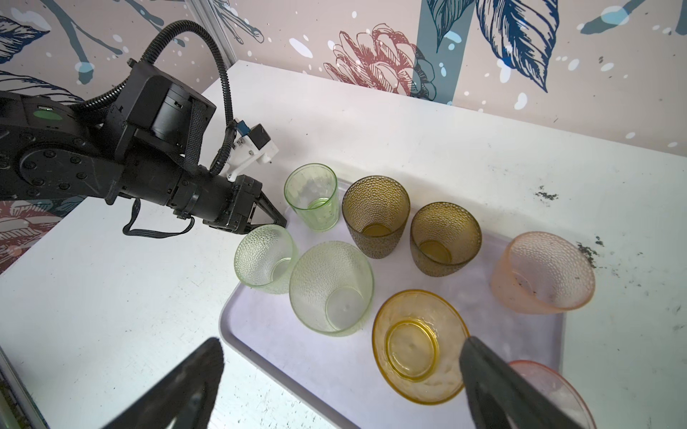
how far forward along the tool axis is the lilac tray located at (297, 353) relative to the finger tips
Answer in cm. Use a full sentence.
Along the gripper's pointing direction, the lilac tray located at (297, 353) lies ahead of the fingertips by 13.1 centimeters.
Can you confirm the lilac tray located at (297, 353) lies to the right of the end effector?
No
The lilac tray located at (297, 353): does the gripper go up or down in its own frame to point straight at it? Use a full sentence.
In the tool frame, the vertical direction toward the lilac tray located at (297, 353) is down.
